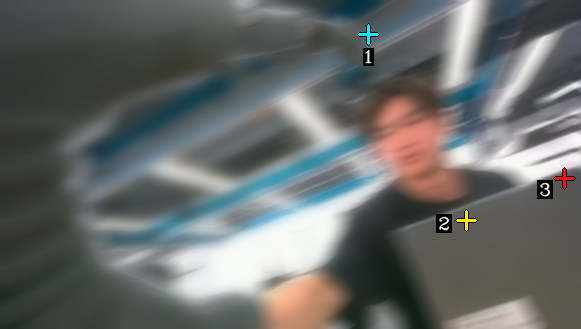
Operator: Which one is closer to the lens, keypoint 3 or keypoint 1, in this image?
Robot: keypoint 3
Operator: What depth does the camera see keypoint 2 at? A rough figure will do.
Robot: 28cm
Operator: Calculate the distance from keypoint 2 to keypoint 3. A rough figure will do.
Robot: 9cm
